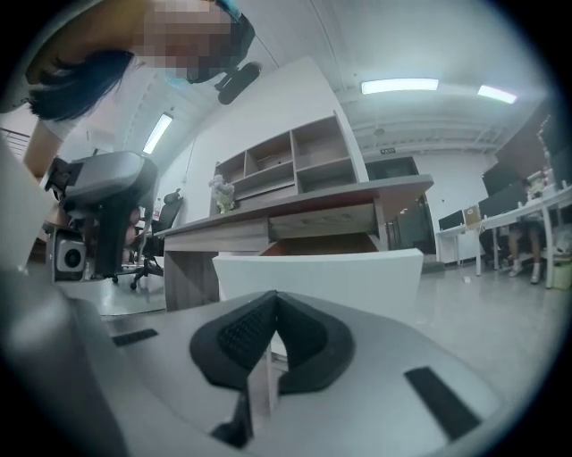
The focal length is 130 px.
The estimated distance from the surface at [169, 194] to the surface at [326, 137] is 196.8 cm.
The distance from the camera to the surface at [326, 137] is 68.1 cm.
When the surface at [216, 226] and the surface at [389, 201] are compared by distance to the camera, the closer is the surface at [389, 201].
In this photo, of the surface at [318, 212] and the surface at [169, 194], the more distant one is the surface at [169, 194].
